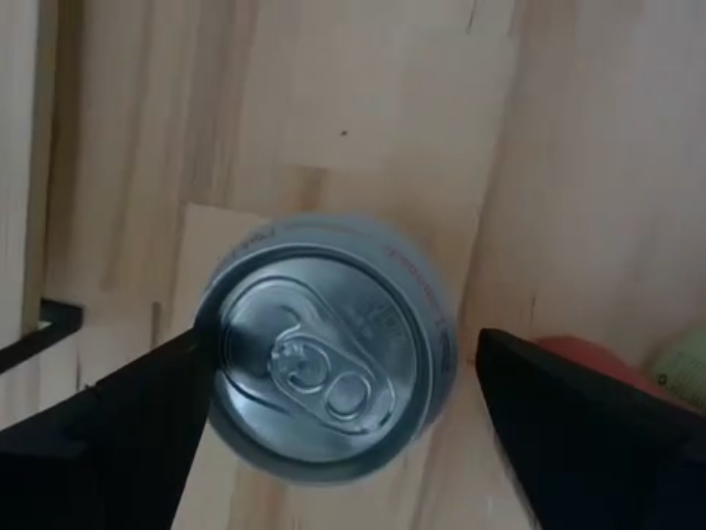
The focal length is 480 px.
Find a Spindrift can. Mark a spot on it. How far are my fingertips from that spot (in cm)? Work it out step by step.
Where the fingertips would meet: at (351, 353), depth ≈ 11.0 cm
Spindrift can: at (325, 314), depth ≈ 10.3 cm
Ahead = object depth - fingertip depth = 10.3 - 11.0 = -0.7 cm
Right of the fingertips ≈ -0.6 cm
Down from the fingertips ≈ -0.9 cm
Total distance = sqrt(ahead^2 + right^2 + down^2) = sqrt((-0.7)^2 + (-0.6)^2 + (-0.9)^2) = 1.3 cm
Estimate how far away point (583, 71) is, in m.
0.199
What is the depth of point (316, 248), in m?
0.103
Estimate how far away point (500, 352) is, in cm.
9.6
